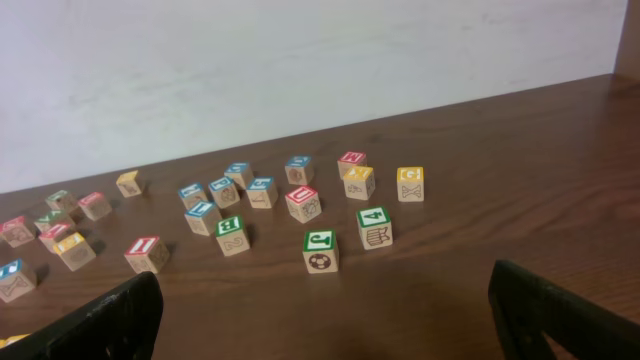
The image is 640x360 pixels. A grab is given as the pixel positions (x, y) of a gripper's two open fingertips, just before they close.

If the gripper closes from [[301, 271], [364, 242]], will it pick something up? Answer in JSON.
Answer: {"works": false, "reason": "blocked"}

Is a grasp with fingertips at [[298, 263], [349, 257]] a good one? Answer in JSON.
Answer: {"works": true}

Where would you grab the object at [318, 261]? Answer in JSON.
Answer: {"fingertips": [[298, 258], [350, 255]]}

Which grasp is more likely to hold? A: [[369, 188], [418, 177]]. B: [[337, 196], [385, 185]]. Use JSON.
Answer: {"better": "B", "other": "finger_hits_object"}

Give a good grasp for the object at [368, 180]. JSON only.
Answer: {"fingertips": [[341, 186], [380, 191]]}

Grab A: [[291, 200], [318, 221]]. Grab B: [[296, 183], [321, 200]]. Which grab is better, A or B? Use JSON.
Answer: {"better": "A", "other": "finger_hits_object"}

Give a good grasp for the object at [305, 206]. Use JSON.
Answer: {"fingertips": [[287, 220], [321, 199]]}

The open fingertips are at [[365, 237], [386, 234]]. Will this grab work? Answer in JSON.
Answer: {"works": false, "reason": "too_narrow"}

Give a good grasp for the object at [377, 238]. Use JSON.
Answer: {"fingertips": [[351, 237], [399, 229]]}

